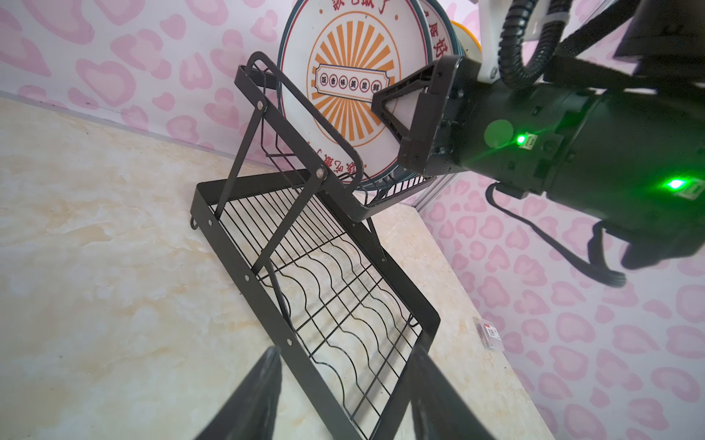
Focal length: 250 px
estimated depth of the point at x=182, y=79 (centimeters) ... 44.8
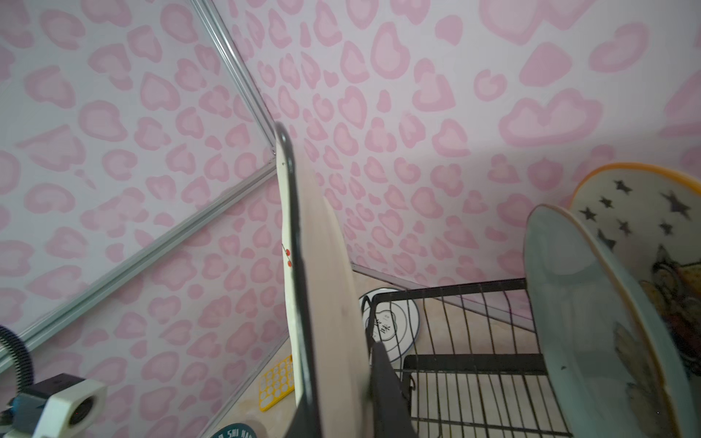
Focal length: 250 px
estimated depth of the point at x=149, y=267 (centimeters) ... 54.6
